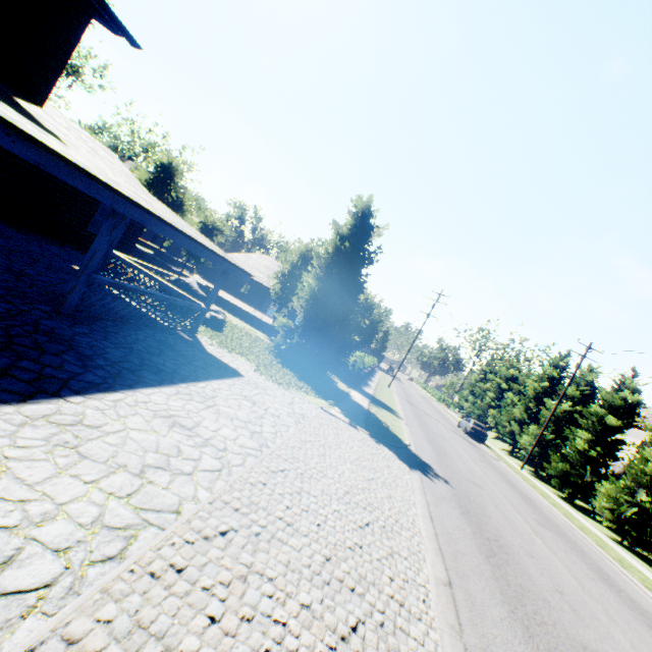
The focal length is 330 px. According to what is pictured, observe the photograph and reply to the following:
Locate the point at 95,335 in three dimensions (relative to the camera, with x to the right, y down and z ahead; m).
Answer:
(-5.03, 0.21, 7.10)

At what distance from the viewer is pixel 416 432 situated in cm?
1756

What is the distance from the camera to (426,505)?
7832 millimetres

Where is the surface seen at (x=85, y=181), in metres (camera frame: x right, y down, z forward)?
(-4.19, -2.51, 5.67)

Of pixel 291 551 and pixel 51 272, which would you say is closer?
pixel 291 551

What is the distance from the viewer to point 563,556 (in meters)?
9.97

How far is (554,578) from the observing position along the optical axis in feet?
25.7

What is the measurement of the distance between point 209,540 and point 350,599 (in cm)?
173

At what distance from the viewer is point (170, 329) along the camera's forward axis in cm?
1080

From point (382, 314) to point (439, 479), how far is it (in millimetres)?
69986

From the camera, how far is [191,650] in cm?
241

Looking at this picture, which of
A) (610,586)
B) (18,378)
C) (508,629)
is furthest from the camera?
(610,586)

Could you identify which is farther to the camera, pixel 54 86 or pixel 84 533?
pixel 54 86

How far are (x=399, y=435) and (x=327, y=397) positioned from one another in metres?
3.47

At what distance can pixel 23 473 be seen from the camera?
10.2 ft

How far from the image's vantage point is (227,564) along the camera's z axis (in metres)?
3.30

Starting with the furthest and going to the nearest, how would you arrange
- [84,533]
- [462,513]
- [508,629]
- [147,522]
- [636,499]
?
1. [636,499]
2. [462,513]
3. [508,629]
4. [147,522]
5. [84,533]

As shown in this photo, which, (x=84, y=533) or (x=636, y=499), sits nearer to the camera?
(x=84, y=533)

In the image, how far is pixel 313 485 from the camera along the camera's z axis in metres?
5.80

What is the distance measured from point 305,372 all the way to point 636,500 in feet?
64.9

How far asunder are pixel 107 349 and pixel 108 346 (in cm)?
20

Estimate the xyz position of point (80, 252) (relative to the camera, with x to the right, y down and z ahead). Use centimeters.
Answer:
(-1178, -355, 1568)

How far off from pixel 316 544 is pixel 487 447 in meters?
30.7
